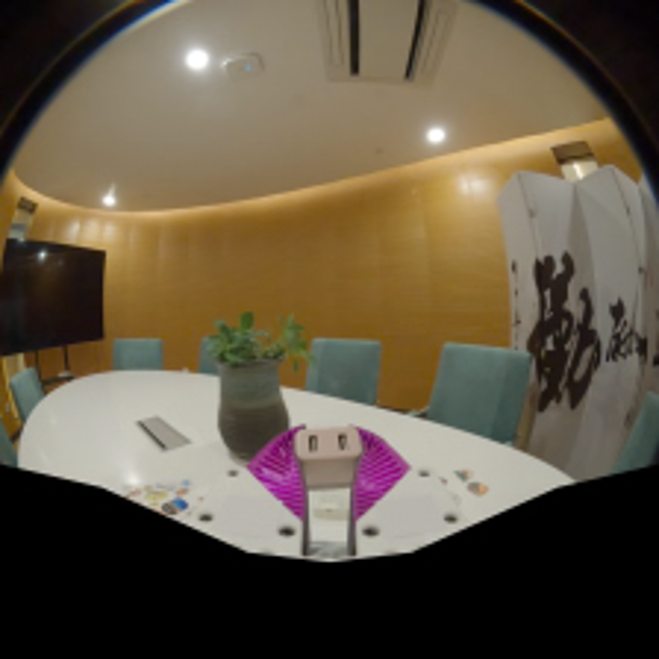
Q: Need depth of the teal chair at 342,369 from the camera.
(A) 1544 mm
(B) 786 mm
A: A
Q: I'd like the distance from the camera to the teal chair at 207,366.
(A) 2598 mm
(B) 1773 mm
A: B
